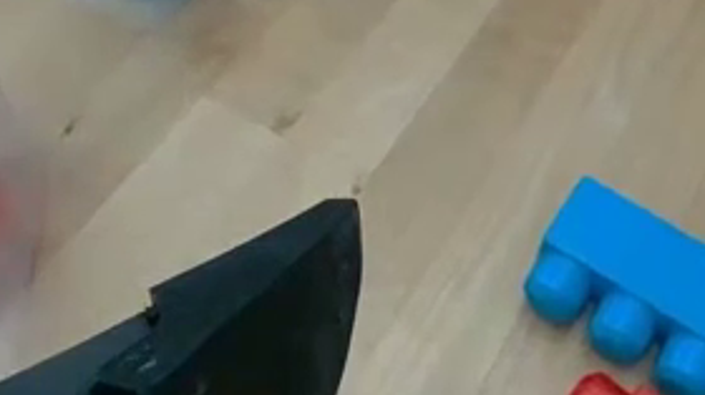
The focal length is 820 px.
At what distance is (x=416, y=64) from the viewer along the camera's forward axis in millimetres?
431

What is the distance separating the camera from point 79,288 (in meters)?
0.389

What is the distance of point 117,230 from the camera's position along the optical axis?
0.400 metres

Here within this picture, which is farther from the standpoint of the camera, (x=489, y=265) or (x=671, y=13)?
(x=671, y=13)

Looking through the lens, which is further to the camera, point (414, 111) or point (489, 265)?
point (414, 111)

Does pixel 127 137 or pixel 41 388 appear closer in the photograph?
pixel 41 388

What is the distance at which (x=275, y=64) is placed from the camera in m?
0.436

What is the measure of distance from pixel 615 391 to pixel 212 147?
0.722ft

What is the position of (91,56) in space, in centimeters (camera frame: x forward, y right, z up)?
(44.4, -12.9, 7.3)

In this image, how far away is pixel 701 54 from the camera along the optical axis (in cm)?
42.5

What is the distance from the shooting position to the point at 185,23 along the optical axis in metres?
0.450

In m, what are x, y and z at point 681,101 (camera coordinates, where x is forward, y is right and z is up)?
(0.412, 0.174, 0.050)

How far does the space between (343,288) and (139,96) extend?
0.347 metres

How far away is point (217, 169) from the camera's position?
0.411 meters

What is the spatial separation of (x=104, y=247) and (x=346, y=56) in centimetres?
14.7

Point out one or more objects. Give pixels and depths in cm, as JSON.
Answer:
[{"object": "blue block", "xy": [683, 305], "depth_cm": 33.1}]

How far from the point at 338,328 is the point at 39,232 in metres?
0.328

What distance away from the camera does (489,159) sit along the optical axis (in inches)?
15.90
